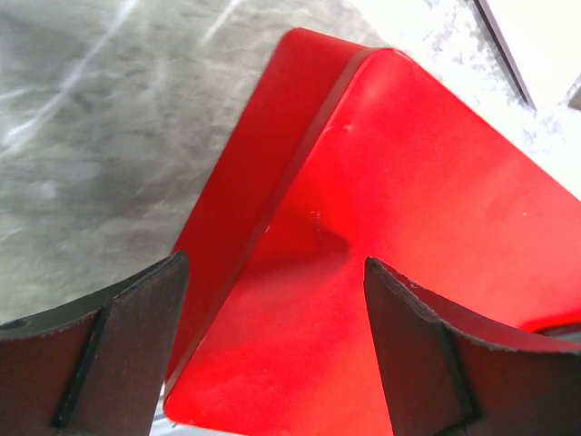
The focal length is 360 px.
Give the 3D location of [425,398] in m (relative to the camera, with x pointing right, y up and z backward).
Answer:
(0.032, -0.042, -0.084)

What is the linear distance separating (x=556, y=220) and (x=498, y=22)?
0.494 feet

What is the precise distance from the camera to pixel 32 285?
0.168 m

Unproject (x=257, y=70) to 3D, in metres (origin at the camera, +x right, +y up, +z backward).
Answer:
(-0.016, 0.074, -0.175)

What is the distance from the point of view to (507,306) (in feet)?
0.712

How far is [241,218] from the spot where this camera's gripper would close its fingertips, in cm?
2.4

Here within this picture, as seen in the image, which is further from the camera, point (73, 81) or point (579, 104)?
point (579, 104)

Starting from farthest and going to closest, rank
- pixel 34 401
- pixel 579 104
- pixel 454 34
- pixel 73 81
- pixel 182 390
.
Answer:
pixel 579 104, pixel 454 34, pixel 182 390, pixel 73 81, pixel 34 401

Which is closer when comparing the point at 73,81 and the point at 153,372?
the point at 153,372

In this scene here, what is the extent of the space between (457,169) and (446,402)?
0.382 ft

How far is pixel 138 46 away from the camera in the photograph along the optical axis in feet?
0.461

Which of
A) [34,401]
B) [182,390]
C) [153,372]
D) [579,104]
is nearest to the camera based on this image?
[34,401]

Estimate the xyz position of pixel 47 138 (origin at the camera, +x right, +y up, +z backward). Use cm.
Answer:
(-9.6, 3.2, -13.9)

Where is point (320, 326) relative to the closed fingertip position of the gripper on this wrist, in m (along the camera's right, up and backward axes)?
(0.021, -0.033, -0.020)

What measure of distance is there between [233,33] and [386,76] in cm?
7.3

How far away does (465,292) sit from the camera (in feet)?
0.649

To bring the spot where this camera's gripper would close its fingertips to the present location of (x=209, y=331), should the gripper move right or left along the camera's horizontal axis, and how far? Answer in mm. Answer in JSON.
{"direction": "left", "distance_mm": 28}

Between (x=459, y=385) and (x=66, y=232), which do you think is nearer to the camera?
(x=459, y=385)

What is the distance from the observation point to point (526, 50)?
296mm

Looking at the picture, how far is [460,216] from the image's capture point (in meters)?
0.173

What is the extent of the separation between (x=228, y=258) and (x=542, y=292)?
7.96 inches

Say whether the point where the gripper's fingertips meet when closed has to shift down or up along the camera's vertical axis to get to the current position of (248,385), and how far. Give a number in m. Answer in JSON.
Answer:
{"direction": "down", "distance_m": 0.063}

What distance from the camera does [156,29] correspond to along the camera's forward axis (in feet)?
0.462

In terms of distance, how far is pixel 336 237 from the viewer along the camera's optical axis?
0.490 feet

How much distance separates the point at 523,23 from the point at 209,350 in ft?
1.065

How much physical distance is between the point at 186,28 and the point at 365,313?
152mm

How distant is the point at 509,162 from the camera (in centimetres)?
16.9
